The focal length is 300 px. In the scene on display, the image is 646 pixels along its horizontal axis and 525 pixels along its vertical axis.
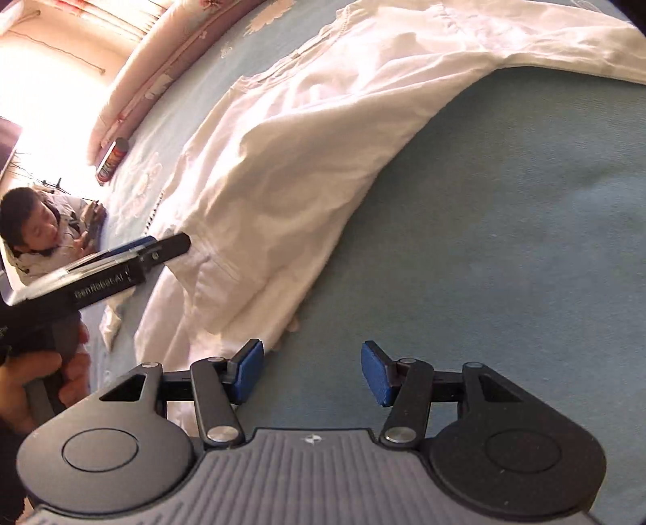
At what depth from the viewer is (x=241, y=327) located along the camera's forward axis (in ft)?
0.777

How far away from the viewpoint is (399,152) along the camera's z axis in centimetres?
20.1

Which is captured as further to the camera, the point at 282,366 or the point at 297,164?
the point at 282,366

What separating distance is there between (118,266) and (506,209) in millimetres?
239

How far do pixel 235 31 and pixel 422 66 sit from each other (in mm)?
690

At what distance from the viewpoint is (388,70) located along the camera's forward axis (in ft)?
0.528

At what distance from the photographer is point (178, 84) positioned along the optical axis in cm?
69.9

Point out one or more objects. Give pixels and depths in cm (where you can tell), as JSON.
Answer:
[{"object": "small red can", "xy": [112, 160], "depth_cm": 86.3}, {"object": "seated person", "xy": [36, 230]}]

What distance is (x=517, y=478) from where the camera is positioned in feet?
0.124

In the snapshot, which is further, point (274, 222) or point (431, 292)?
point (274, 222)

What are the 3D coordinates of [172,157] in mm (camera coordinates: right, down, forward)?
(-269, -229, 494)

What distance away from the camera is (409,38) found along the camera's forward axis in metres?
0.212

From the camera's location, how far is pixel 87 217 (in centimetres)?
79.5

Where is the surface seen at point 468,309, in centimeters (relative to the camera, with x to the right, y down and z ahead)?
(8.6, 1.7, 15.3)

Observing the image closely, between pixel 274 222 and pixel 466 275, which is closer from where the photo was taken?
pixel 466 275

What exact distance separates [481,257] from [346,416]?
0.130 meters

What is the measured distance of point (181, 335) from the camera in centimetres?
27.7

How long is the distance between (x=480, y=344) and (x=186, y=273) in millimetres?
221
